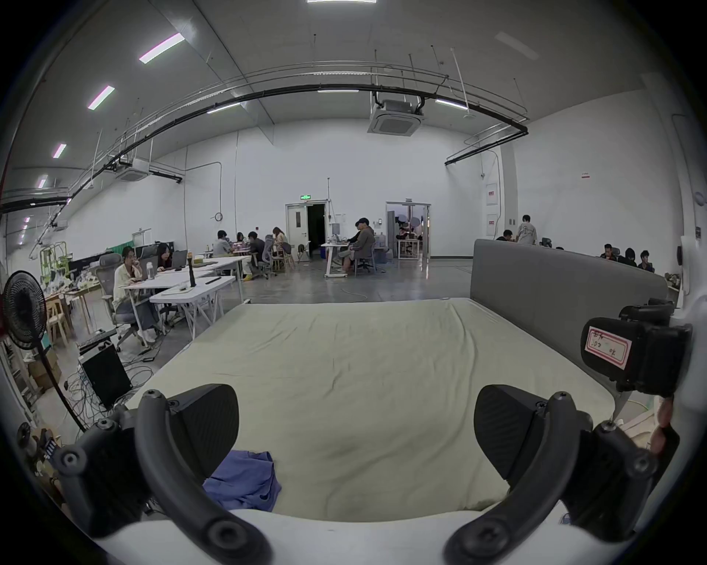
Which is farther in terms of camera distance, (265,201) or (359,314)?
(265,201)

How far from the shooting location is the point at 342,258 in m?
4.904

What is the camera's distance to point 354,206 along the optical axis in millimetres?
6926

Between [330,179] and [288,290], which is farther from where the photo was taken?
[330,179]

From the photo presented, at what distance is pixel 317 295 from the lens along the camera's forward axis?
11.648 ft

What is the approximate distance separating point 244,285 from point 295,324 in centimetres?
374.1

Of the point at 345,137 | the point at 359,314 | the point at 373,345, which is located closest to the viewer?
the point at 373,345

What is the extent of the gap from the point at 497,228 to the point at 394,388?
8067 millimetres

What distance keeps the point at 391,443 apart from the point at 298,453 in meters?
0.257

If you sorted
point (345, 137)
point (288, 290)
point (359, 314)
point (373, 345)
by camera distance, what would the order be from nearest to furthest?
point (373, 345), point (359, 314), point (288, 290), point (345, 137)

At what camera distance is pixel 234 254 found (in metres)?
4.460

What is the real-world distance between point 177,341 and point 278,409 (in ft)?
6.969

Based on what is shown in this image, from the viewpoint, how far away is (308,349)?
96.2 centimetres

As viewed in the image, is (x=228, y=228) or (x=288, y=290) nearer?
(x=288, y=290)

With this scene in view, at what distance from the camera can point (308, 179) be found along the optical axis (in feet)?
21.603

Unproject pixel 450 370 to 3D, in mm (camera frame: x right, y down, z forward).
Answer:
(400, 361, 758)

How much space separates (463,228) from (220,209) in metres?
9.287

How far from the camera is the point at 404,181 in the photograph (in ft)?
22.242

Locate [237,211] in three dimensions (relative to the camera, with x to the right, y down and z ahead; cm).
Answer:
(-425.9, -263.2, 663.4)

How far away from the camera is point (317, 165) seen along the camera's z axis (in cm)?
648.3

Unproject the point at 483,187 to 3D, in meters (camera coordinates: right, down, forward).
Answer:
(5.191, -3.848, 6.820)

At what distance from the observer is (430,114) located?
533.1cm

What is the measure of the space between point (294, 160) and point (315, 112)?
1859 millimetres
